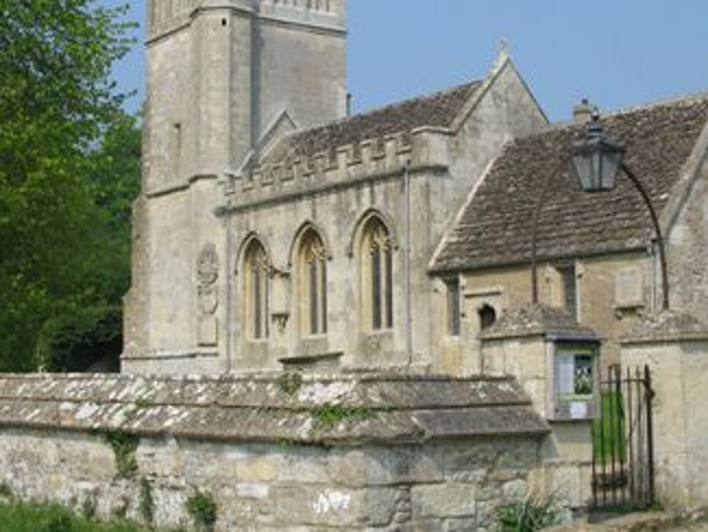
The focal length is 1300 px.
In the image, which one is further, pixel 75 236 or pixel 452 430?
pixel 75 236

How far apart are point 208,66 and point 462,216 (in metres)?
12.4

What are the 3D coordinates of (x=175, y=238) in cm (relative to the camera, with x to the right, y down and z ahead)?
(-559, -86, 4106)

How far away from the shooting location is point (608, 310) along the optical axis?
26259mm

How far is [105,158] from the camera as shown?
20716mm

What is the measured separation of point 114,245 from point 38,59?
41710 millimetres

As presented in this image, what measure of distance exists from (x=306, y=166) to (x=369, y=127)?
2.37 meters

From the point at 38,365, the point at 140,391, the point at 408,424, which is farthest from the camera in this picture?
the point at 38,365

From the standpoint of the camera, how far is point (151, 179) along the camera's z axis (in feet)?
140

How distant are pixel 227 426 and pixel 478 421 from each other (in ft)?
6.02

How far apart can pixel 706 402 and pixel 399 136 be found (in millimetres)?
20416

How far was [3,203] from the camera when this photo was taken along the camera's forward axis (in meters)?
18.0

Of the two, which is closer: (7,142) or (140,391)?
(140,391)

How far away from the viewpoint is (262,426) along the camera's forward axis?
9.24m

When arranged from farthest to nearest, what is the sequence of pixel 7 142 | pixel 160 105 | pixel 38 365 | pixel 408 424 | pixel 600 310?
pixel 160 105 > pixel 38 365 > pixel 600 310 > pixel 7 142 > pixel 408 424

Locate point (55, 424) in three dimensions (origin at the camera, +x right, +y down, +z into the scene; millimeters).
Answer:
(-2584, 1367, 11457)

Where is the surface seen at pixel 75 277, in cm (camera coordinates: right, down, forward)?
(-648, 27, 3063)

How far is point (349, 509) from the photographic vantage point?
341 inches

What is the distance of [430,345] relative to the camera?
3075 cm

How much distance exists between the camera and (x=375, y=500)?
8632mm

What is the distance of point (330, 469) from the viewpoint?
8.75 meters

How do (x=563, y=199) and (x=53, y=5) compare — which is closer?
(x=53, y=5)

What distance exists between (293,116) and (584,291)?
1694 cm
